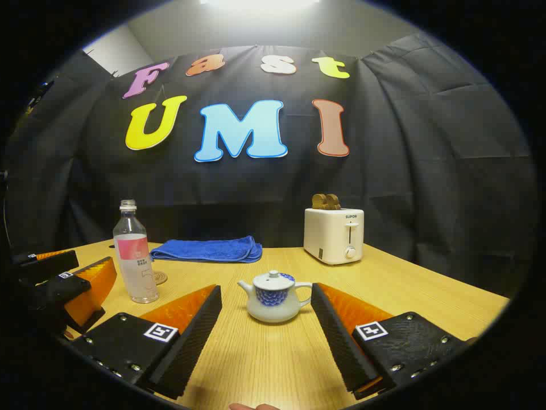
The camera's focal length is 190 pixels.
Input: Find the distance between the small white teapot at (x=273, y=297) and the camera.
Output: 20.5 cm, roughly.
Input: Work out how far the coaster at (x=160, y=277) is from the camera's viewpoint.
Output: Roughly 31.8 cm.
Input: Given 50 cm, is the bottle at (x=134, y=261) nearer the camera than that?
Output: Yes
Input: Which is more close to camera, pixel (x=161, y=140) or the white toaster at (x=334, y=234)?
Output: Closer: the white toaster at (x=334, y=234)
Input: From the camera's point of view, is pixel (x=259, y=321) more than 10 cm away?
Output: Yes
